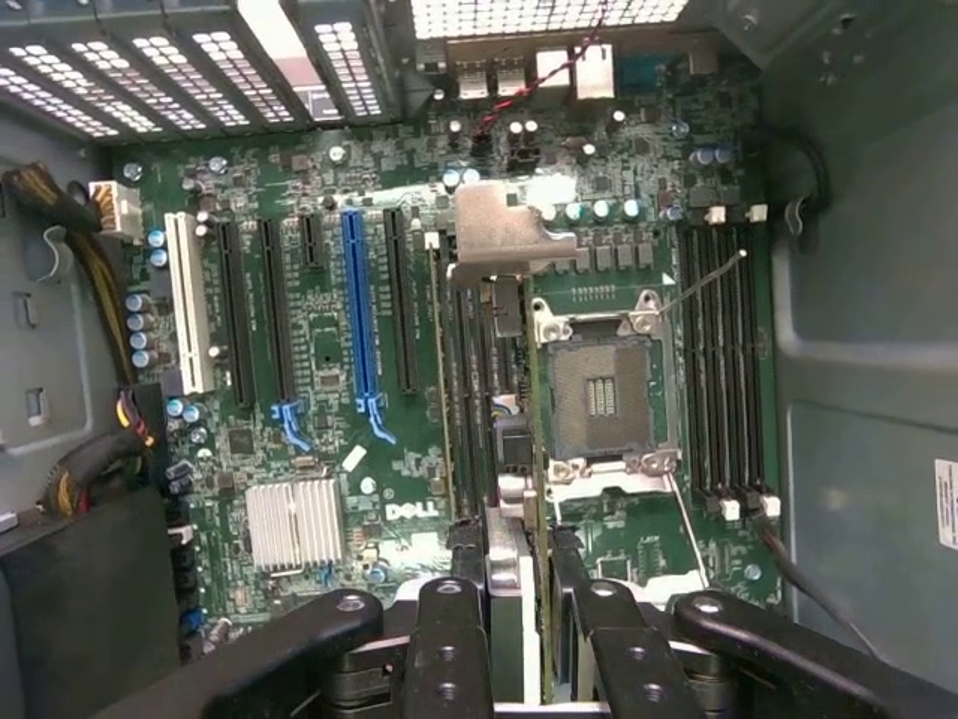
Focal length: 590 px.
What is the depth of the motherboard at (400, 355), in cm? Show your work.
Actual span ≈ 31.7 cm
Opposite edges: (141, 374), (770, 328)
Apparent span = √((770 - 141)² + (374 - 328)²) = 631 px
Distance = focal length × actual span / apparent span = 590 × 31.7 / 631 = 29.6 cm
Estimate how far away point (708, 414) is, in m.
0.299
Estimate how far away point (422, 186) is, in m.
0.290
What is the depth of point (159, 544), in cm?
26.6
